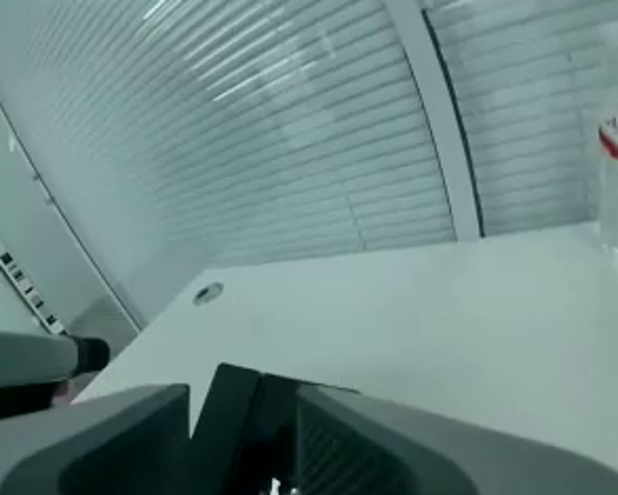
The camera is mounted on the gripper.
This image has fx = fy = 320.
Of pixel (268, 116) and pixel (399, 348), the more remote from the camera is pixel (268, 116).
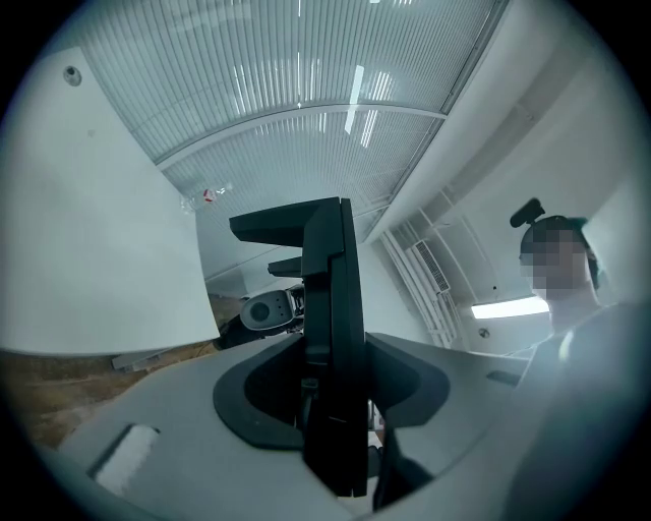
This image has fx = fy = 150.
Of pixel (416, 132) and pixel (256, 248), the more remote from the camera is pixel (256, 248).
